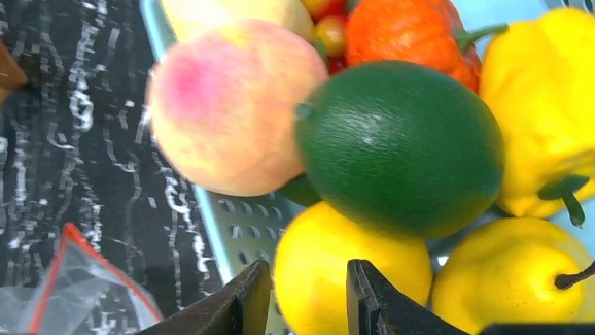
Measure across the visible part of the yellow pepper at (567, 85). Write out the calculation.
True size ~ 8.3 cm
Endpoints: (554, 9), (588, 198)
Apparent size = sqrt((588 - 554)**2 + (198 - 9)**2) = 192 px
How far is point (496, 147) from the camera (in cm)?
14.4
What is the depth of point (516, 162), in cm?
16.4
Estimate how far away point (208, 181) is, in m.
0.17
